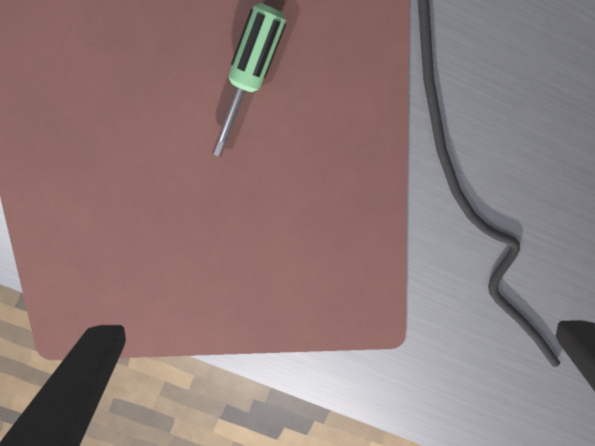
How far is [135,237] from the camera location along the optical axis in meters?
0.390

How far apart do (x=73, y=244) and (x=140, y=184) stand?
65mm

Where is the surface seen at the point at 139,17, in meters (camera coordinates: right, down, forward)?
(-0.093, -0.121, 0.342)

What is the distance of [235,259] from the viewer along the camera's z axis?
0.393 m

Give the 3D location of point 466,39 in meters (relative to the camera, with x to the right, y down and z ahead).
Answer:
(0.100, -0.109, 0.344)

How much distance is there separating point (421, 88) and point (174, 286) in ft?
0.689

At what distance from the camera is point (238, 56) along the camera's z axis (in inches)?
13.08

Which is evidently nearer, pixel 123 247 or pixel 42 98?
pixel 42 98

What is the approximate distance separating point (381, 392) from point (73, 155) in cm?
27.2

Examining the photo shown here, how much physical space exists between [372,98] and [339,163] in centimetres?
4.5

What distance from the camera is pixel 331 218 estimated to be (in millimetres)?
382

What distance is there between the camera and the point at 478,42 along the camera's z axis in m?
0.344

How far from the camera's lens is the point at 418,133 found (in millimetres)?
363

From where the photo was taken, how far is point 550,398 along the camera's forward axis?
0.427 meters

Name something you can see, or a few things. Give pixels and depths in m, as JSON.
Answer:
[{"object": "screwdriver", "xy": [251, 61], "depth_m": 0.330}]

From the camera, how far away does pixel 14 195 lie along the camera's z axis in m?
0.382

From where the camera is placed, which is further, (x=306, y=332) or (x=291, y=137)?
(x=306, y=332)
